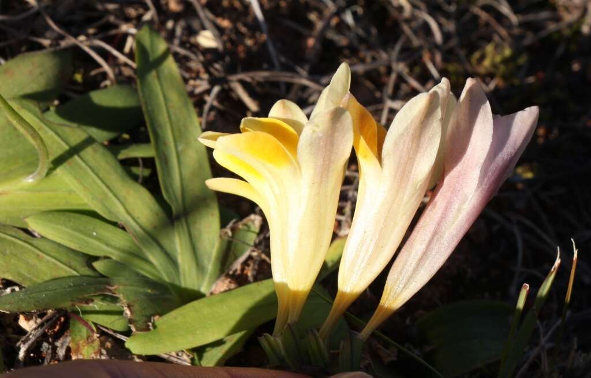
Measured across, the broad green leaf at 178,157 comes to one centimetre.
Measured end to end, the yellow petal at 315,199 is approximately four centimetres.
Between the broad green leaf at 178,157 and the sunlit petal at 273,130, the more distant from the lens is the broad green leaf.
